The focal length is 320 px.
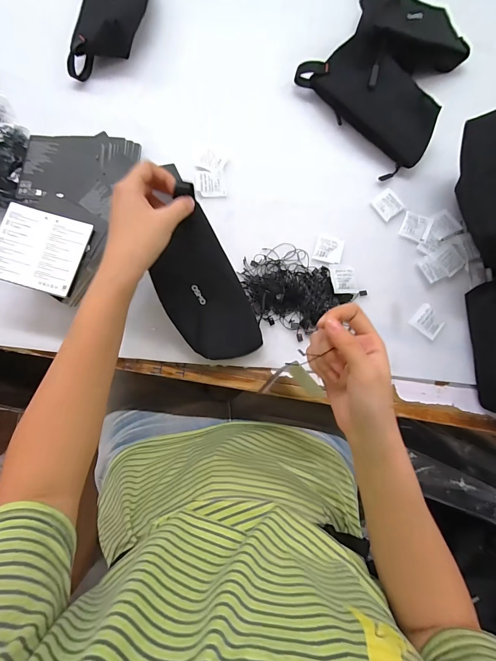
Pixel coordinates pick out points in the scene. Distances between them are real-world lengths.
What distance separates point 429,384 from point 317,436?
17.3 cm

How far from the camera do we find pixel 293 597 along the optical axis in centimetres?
24.3

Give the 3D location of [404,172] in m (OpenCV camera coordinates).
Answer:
(0.236, -0.238, 0.474)

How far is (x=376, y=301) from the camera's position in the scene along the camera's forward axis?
44.4 centimetres

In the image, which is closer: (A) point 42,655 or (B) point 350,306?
(A) point 42,655

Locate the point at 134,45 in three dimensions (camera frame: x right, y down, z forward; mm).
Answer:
(-177, -443, 491)

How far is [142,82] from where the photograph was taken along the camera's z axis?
48.9 cm

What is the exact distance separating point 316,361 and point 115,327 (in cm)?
19.7

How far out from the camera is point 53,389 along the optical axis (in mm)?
281

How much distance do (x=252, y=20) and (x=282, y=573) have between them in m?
0.757

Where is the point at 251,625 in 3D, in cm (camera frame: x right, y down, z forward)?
(0.2, 20.3, 21.7)

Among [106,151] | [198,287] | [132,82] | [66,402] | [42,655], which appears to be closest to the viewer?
[42,655]

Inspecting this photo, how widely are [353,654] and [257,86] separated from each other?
0.666 m

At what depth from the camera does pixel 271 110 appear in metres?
0.490

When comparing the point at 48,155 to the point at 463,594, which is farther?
the point at 48,155

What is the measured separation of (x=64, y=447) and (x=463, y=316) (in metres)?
0.507

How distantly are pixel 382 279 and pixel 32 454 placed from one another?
45.4cm

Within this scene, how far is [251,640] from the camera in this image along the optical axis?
209 mm

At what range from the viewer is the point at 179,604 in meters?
0.219

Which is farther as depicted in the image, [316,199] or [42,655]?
[316,199]

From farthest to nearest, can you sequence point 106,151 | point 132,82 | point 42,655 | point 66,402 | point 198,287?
point 132,82 → point 106,151 → point 198,287 → point 66,402 → point 42,655

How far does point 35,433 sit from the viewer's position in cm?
27.5

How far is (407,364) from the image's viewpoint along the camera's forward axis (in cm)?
43.4
